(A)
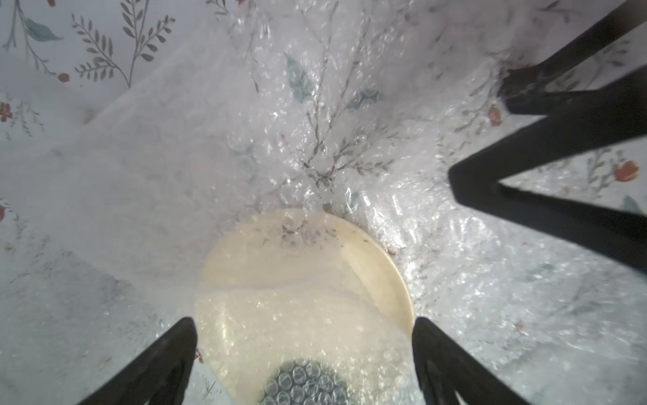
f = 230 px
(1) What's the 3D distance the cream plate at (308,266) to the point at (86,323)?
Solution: 8.3 inches
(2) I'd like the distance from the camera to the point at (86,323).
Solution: 8.0 inches
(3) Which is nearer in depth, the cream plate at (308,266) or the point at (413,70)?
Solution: the point at (413,70)
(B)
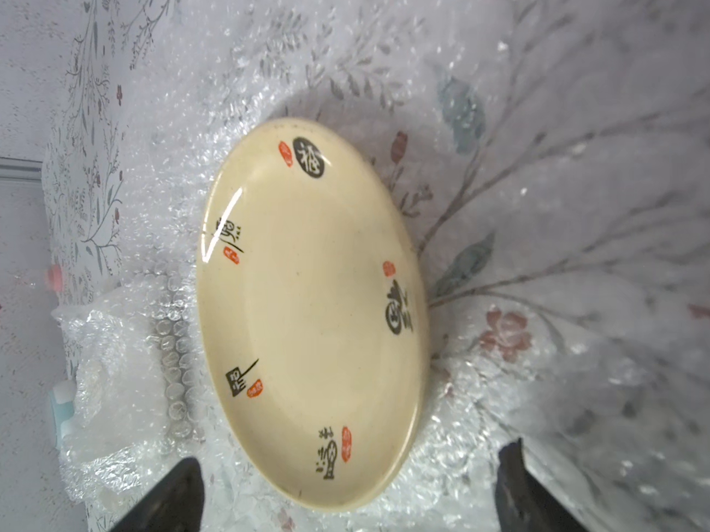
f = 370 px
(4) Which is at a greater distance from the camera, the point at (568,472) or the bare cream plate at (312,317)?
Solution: the bare cream plate at (312,317)
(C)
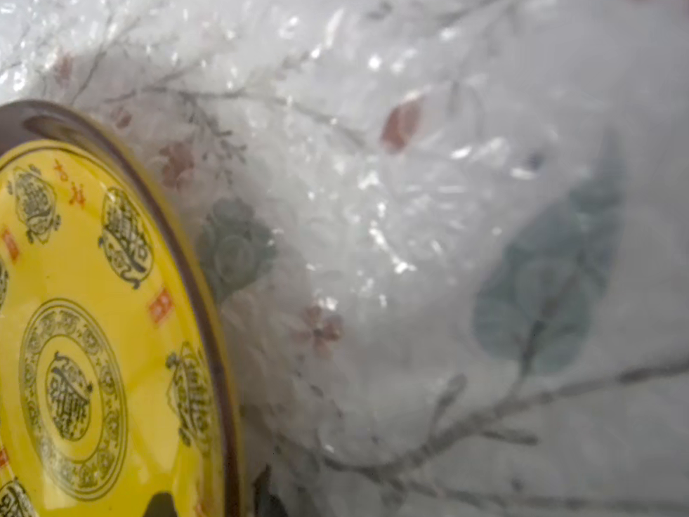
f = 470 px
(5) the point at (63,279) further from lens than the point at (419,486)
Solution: yes
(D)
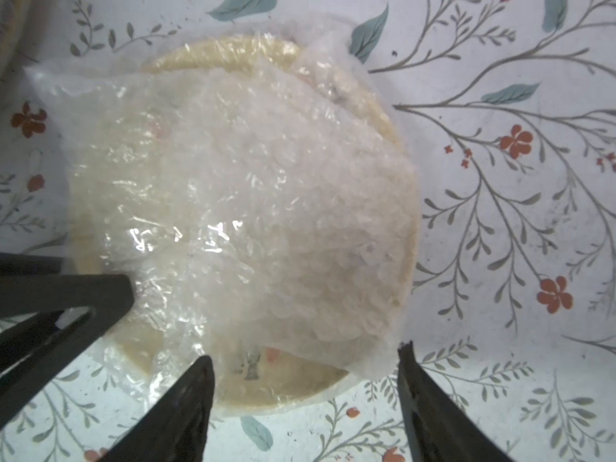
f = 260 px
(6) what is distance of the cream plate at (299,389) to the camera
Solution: 4.9 inches
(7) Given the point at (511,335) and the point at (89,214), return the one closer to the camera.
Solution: the point at (89,214)
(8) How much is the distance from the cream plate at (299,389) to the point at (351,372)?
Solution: 1.0 inches
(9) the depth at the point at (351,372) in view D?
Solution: 4.9 inches
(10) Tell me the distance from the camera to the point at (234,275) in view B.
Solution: 8.1 inches
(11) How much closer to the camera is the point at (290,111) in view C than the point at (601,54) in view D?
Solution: 1.4 inches
